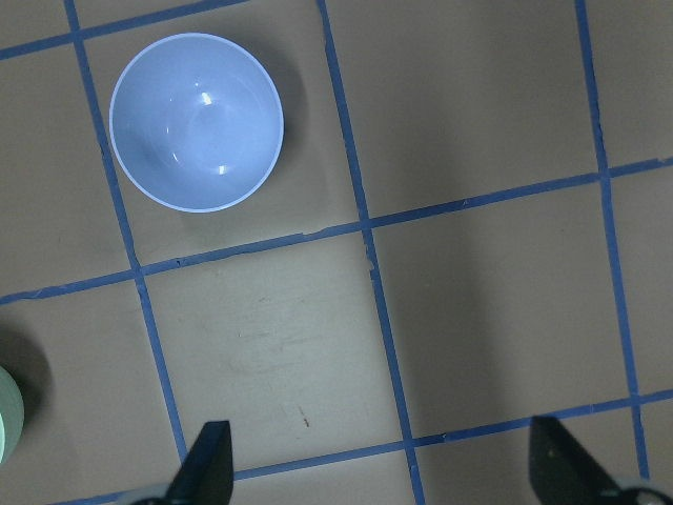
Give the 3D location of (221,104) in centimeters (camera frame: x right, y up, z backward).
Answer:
(-11.5, 14.6, -47.5)

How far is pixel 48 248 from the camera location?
50.8 centimetres

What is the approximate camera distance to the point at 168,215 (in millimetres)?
501

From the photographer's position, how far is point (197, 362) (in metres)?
0.52

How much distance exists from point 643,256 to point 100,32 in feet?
1.93

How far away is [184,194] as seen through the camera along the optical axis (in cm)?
45.3

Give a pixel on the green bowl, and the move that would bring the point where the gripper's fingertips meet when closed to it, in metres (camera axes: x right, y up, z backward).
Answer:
(8, 415), offset (-0.333, -0.099, -0.311)

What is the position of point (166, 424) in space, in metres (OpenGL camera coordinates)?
(-0.187, -0.184, -0.529)

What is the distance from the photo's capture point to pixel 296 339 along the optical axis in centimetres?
51.4

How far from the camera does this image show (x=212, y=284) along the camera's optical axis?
509mm

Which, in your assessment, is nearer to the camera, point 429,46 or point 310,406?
point 429,46

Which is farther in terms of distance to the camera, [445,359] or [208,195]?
[445,359]

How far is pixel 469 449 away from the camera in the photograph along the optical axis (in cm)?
52.2

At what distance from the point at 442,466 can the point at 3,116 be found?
23.01 inches

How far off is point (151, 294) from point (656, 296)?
522 mm

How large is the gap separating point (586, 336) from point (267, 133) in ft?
1.25

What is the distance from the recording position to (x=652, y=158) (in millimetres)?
482
